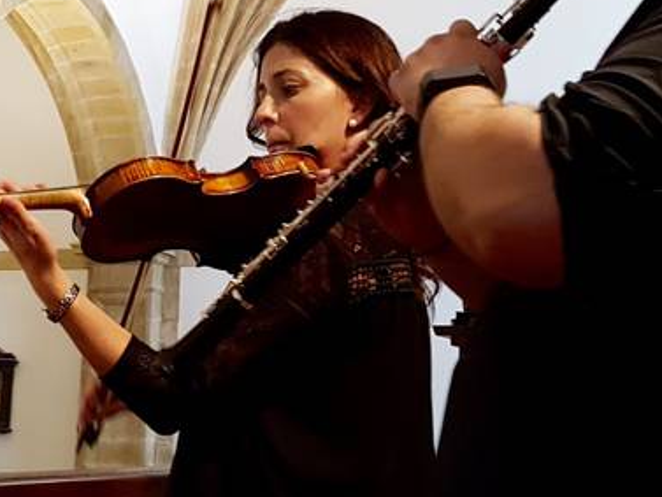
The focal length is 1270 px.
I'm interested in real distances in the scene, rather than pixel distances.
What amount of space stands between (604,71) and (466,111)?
0.39ft

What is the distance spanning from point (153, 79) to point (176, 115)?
395 mm

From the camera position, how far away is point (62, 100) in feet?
38.2

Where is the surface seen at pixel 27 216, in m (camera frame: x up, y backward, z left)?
(0.05, -2.20, 0.53)

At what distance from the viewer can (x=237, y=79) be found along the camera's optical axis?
12.3 meters

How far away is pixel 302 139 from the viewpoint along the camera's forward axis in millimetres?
2099

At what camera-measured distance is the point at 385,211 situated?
1.47 m

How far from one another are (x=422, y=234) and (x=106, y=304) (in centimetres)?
1042

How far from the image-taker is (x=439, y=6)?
481 inches

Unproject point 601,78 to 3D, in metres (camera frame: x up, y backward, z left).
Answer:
(0.14, -1.05, -0.22)

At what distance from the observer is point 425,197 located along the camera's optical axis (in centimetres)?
147

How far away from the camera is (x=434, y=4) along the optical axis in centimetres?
1225

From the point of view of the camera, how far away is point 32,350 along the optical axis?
43.5ft

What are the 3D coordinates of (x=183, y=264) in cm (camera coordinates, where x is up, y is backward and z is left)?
(-15, -1228, 143)

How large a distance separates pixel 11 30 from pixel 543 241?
37.3 feet

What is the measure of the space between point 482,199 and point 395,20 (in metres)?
11.5

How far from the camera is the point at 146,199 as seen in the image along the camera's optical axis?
7.54 ft
